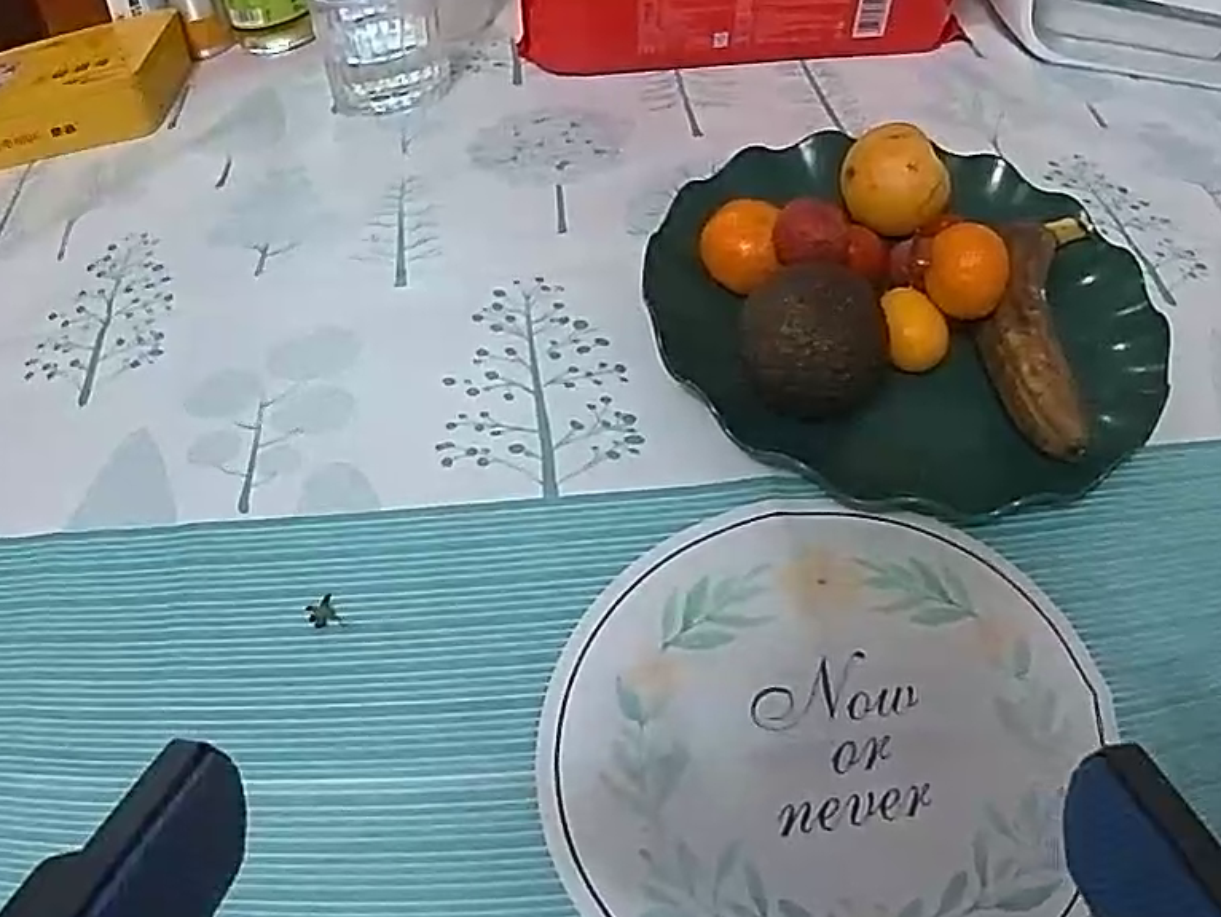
The vector from the dark green scalloped plate located at (936, 448) to the red fruit located at (812, 232) has a length of 0.10 m.
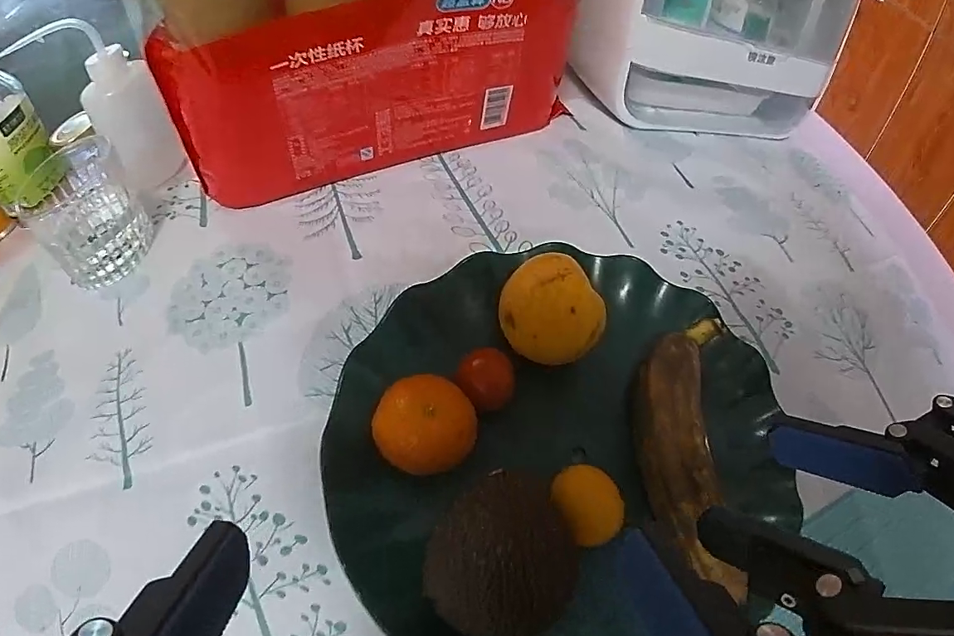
The vector from the orange fruit located at (425, 422) to the tomato located at (484, 373) has a length of 0.04 m.
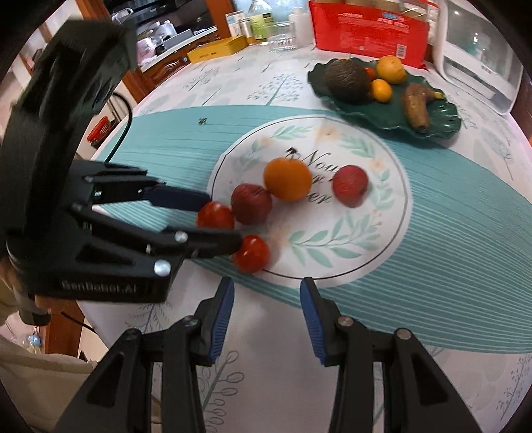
The vector from the red fruit located at (349, 181) to the smaller tomato located at (252, 257) has a length of 0.09 m.
